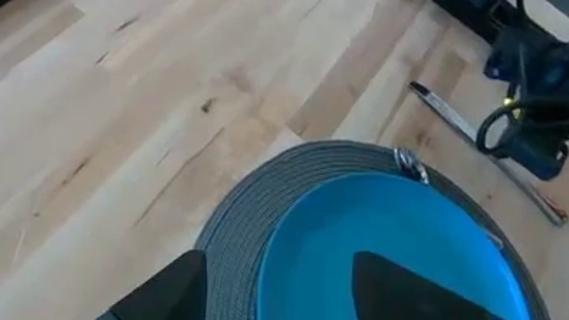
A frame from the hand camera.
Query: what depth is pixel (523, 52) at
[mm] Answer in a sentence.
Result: Pixel (523, 52) has a depth from the camera of 474 millimeters.
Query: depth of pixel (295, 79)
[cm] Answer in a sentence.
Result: The distance between the lens and pixel (295, 79) is 51.7 centimeters.
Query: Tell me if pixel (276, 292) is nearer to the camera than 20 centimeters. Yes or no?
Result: no
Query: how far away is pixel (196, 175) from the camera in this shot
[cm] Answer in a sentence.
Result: Relative to the camera, pixel (196, 175) sits at a depth of 41.6 centimeters.
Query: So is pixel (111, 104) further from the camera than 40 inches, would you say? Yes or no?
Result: no
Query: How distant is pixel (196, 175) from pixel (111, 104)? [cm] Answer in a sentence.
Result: The segment joining pixel (111, 104) and pixel (196, 175) has a length of 10.3 centimeters.
